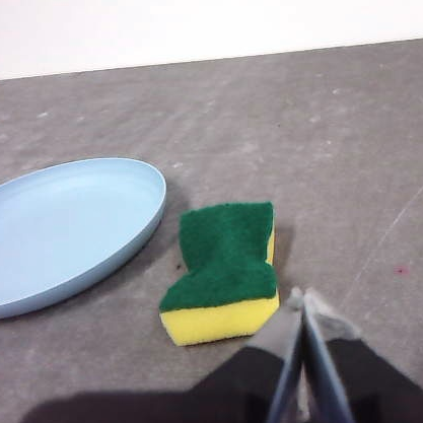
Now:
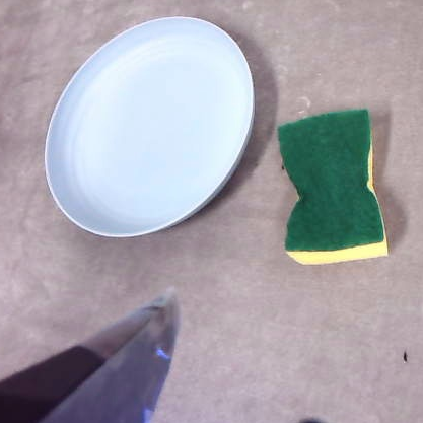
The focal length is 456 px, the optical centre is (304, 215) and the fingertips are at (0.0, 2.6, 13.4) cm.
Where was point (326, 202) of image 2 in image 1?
[218, 266]
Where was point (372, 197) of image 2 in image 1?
[268, 265]
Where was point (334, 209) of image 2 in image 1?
[225, 269]
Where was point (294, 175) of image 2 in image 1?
[188, 253]
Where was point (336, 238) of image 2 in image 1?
[221, 292]
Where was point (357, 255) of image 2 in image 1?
[243, 319]
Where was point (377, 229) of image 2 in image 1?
[269, 283]
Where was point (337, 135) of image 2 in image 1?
[240, 217]
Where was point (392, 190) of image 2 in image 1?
[291, 280]
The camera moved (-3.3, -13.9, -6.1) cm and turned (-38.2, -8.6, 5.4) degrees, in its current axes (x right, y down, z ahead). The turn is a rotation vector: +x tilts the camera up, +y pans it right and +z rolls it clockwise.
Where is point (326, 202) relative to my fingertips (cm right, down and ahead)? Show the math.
In image 1: (218, 266)
Lens distortion: small
Without the rotation = (218, 266) rotated by (38.2, 8.6, -5.4) degrees = (272, -60)
Parallax in y = -60 - 202 = -262 px
Pixels from centre = -60 - 215 = -275 px
Depth = (focal length * move down - pixels from centre * move ahead) / parallax = (456 * (-13.9) - (-275) * (-6.1)) / (-262) = (-6338.4 - 1677.5) / (-262) = -8015.9 / (-262) = 30.6 cm
Right of the camera = (x - centre x) * depth / focal length = (326 - 304) * 30.6 / 456 = 1.5 cm
Down from the camera = (y - centre y) * depth / focal length = (202 - 215) * 30.6 / 456 = -0.9 cm
Offset = (right, down, depth) - fingertips = (1.5, -0.9, 30.6) - (0.0, 2.6, 13.4) = (1.5, -3.5, 17.2) cm
Between the fingers? no
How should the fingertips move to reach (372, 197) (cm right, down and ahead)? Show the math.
In image 1: (268, 265)
Lens distortion: small
Without the rotation = (268, 265) rotated by (38.2, 8.6, -5.4) degrees = (328, -69)
Parallax in y = -69 - 197 = -266 px
Pixels from centre = -69 - 215 = -284 px
Depth = (focal length * move down - pixels from centre * move ahead) / parallax = (456 * (-13.9) - (-284) * (-6.1)) / (-266) = (-6338.4 - 1732.4) / (-266) = -8070.8 / (-266) = 30.3 cm
Right of the camera = (x - centre x) * depth / focal length = (372 - 304) * 30.3 / 456 = 4.5 cm
Down from the camera = (y - centre y) * depth / focal length = (197 - 215) * 30.3 / 456 = -1.2 cm
Offset = (right, down, depth) - fingertips = (4.5, -1.2, 30.3) - (0.0, 2.6, 13.4) = (4.5, -3.8, 16.9) cm
Between the fingers? no
